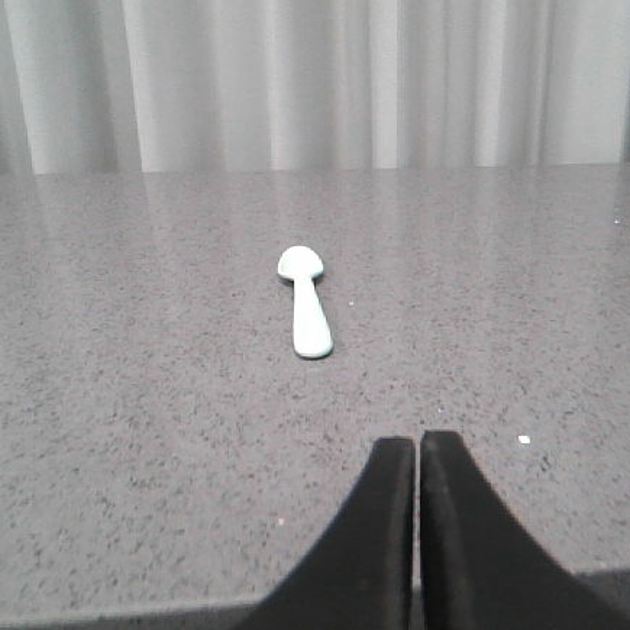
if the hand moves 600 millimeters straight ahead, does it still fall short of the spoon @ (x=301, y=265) No
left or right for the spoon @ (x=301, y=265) left
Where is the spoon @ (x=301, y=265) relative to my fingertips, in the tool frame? Left 71 millimeters, down 93 millimeters, forward 386 millimeters
